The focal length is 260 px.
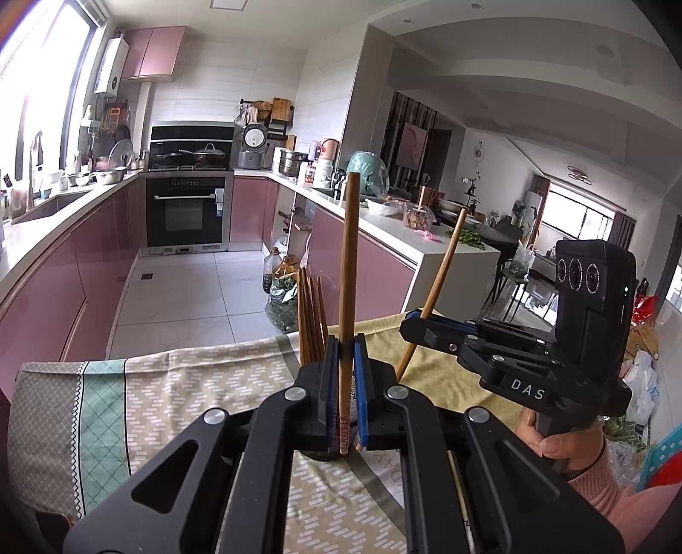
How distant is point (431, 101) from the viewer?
3212 millimetres

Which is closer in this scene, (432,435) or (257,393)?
(432,435)

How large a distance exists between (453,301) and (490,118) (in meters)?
3.891

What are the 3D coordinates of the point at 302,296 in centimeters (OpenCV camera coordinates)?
(-4.7, 2.4, 28.9)

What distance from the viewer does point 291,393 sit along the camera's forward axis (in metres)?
0.077

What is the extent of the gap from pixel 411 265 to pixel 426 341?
0.731m

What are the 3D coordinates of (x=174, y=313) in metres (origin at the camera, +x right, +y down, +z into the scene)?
(-1.100, 0.246, 1.432)

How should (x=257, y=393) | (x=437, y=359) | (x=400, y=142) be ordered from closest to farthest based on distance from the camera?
(x=257, y=393) → (x=437, y=359) → (x=400, y=142)

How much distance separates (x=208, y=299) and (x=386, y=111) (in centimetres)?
318.0

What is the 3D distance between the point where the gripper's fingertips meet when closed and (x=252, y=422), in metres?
0.072

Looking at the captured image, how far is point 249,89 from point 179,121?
0.806 m

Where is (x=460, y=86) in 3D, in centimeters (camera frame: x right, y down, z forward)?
(139.9, -227.6, 232.8)

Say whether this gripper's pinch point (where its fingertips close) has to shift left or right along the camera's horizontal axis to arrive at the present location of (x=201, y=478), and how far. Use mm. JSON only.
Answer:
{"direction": "left", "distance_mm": 34}

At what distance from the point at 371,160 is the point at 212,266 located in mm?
1558

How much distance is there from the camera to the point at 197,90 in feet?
6.074

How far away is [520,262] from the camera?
7.021ft

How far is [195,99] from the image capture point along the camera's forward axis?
1890 mm

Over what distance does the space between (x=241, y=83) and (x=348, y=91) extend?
53.17 inches

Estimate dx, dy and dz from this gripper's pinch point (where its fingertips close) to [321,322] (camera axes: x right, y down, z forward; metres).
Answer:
(-0.026, 0.019, 0.167)

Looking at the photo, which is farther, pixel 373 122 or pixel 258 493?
pixel 373 122

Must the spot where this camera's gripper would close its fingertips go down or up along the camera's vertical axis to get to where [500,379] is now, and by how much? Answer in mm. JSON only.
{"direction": "down", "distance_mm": 20}

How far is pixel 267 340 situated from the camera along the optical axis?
0.429 meters

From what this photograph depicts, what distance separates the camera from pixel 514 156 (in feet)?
15.548

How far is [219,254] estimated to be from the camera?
2288mm

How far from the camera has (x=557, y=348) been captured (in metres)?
0.142

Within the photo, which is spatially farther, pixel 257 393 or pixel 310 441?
pixel 257 393

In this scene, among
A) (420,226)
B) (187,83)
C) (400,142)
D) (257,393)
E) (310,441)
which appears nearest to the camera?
(310,441)
